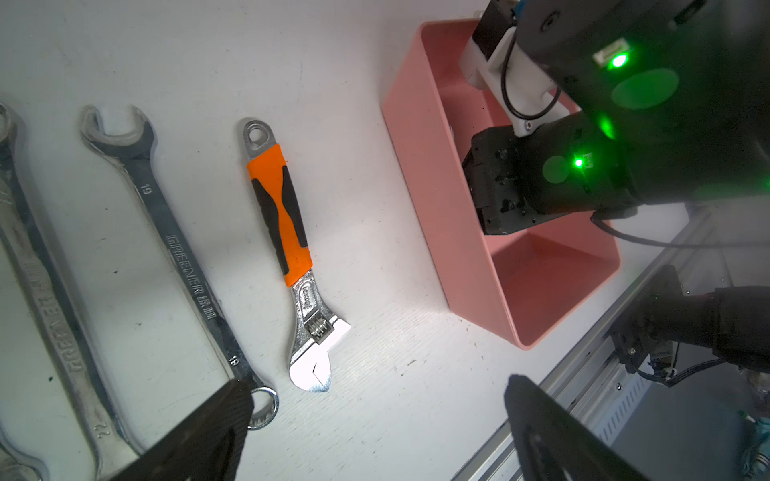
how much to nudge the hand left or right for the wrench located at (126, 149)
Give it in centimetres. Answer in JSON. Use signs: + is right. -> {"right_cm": -16.6}
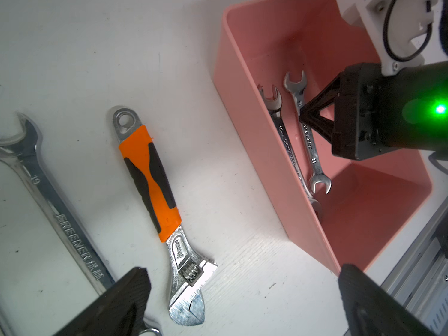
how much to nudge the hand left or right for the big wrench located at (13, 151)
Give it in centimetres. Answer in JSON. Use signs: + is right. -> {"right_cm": -18.5}
